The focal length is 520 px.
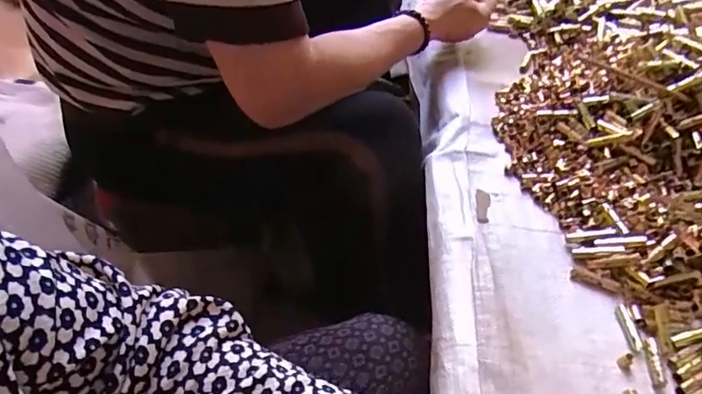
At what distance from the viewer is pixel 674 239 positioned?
1.454 feet

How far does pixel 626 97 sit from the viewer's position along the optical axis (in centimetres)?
54.9

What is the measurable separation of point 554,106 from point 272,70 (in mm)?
297

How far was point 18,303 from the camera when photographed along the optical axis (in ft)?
0.791

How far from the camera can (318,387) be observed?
314 mm

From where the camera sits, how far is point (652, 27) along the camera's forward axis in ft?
2.227

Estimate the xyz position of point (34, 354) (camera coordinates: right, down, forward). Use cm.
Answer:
(-16.1, 8.0, 24.5)

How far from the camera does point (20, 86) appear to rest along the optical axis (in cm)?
81.9

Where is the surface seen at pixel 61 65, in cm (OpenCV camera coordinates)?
(-32.1, -14.3, 56.7)

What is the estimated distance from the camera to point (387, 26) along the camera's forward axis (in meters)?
0.601

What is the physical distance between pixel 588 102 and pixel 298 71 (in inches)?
11.81

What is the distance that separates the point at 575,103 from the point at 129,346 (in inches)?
19.33

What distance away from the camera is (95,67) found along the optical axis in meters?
0.569

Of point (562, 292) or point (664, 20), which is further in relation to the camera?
point (664, 20)

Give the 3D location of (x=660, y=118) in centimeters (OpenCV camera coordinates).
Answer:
(29.5, -7.2, 53.1)

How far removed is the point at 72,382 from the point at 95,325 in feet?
0.113

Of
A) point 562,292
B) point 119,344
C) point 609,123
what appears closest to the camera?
point 119,344

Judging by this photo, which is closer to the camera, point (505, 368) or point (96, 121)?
point (505, 368)

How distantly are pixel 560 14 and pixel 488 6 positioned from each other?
0.123m

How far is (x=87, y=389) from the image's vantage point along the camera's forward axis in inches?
11.13

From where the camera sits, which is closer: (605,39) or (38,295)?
(38,295)

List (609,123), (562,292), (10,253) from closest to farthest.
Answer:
(10,253) → (562,292) → (609,123)

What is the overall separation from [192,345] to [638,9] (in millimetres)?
697
